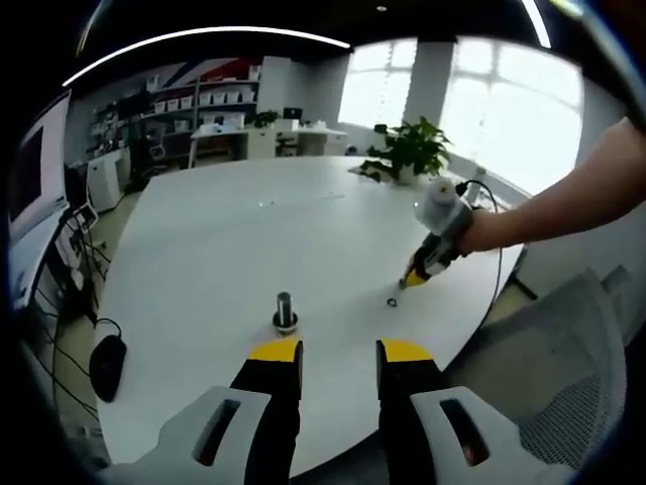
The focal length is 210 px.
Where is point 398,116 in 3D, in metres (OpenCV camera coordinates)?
(0.990, -2.060, 2.849)

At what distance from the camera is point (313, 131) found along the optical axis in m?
2.801

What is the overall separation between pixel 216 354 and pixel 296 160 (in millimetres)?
1085

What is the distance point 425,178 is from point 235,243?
1110 millimetres

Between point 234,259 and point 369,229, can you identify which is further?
point 369,229

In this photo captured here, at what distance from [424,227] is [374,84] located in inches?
144.62

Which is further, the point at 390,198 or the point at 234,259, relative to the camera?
the point at 390,198

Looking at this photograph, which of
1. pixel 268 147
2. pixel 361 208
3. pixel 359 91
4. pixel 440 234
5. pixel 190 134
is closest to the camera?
pixel 440 234

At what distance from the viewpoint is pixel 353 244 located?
0.500 m

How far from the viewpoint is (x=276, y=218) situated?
0.545m

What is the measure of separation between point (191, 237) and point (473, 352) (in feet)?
5.274

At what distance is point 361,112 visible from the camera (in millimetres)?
3404

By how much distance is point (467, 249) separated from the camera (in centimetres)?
27.7

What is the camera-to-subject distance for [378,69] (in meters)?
2.789

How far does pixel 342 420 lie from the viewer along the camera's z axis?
0.191 m

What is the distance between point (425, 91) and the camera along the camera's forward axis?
220.8cm

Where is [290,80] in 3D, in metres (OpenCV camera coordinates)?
(-1.120, -4.078, 4.006)

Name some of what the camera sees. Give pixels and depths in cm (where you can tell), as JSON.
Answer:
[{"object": "potted green plant", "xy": [408, 152], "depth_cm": 88.2}, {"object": "grey mesh chair", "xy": [565, 374]}]
